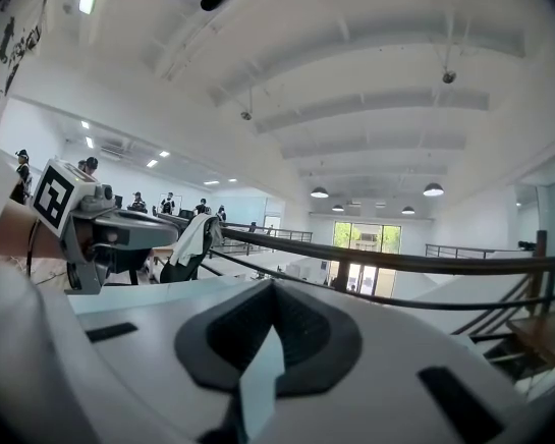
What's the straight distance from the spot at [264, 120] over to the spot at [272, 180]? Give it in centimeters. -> about 193.6 cm
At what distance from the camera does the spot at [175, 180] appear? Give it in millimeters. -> about 4836 mm
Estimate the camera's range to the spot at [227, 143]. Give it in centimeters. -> about 337.6 cm
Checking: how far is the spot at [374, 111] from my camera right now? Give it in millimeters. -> about 2616 mm
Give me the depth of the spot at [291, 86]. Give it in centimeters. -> about 239.2 cm
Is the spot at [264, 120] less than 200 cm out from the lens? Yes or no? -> no
